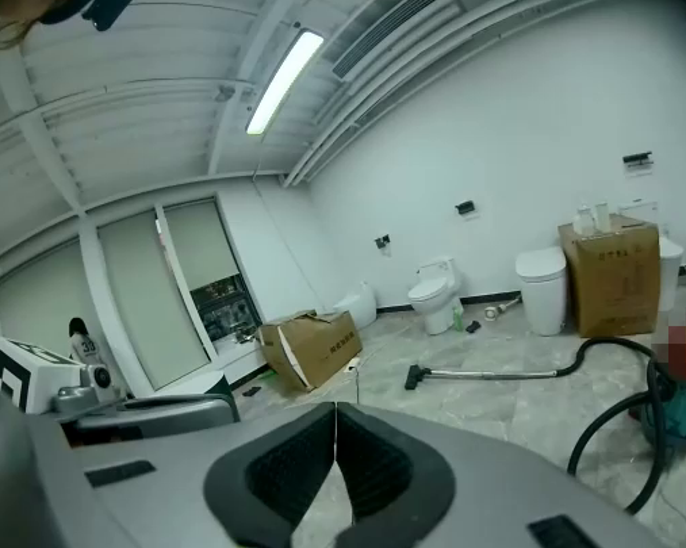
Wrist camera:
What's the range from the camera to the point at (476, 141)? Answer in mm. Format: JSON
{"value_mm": 1733}
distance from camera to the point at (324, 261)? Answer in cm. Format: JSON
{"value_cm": 353.3}
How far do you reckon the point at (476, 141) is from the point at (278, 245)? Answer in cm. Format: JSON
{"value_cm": 285.9}
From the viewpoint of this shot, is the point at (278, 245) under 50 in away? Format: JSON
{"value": false}
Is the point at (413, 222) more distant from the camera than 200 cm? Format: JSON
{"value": true}
